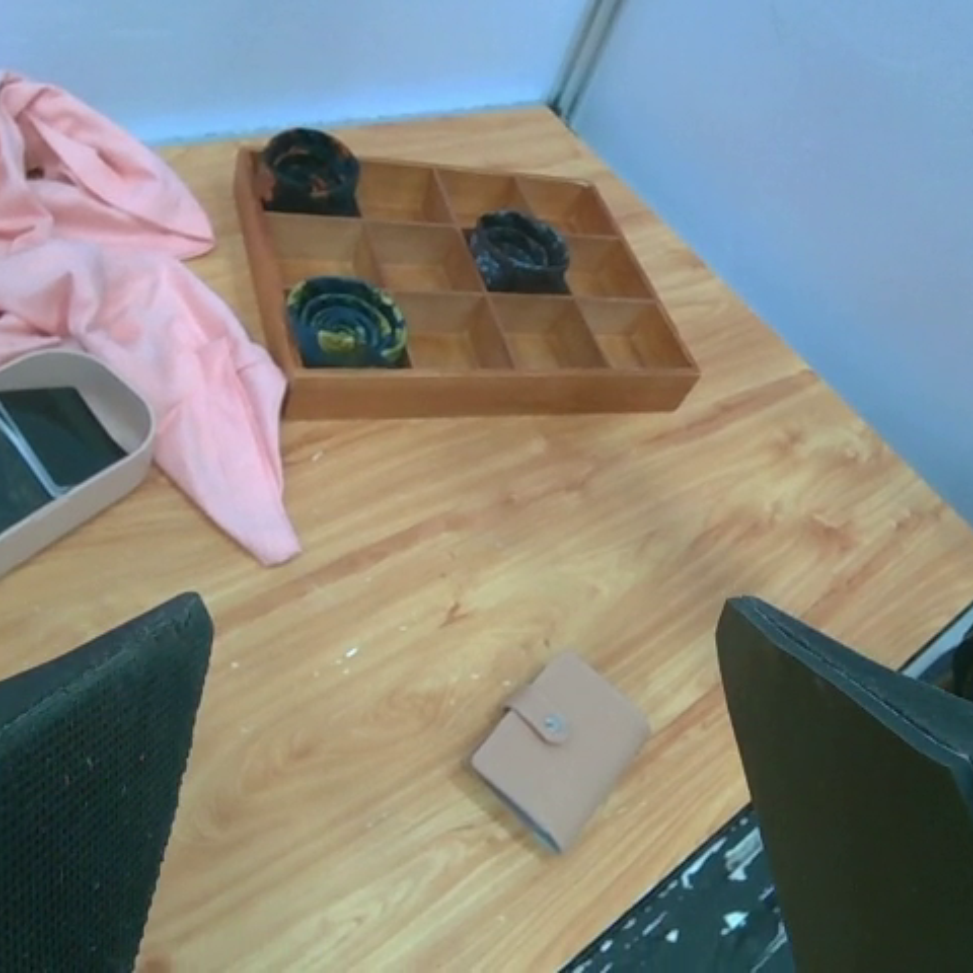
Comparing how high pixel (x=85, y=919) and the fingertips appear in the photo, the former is lower.
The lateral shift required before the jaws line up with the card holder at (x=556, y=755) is 5.0 cm right.
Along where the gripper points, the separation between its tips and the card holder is 13.2 cm.
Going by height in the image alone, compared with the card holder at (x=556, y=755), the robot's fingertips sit higher.
